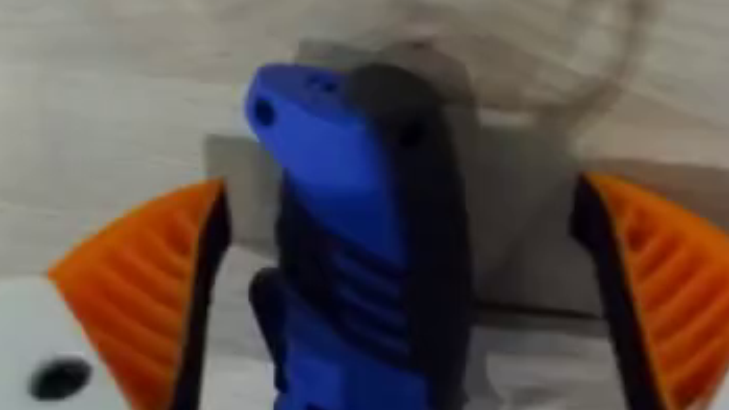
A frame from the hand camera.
Question: How far is it from the blue barrel located at x=356, y=298 over to the point at x=554, y=254 in centimeters? Return JSON.
Answer: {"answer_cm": 6.2}

Question: How far away from the viewer does the blue barrel located at x=356, y=298 sit in centimeters? Return JSON.
Answer: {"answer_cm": 17.6}

Question: In three-dimensional space, how far apart are the point at x=105, y=147 and the point at x=312, y=103 in centimeters? Return JSON.
Answer: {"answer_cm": 8.7}

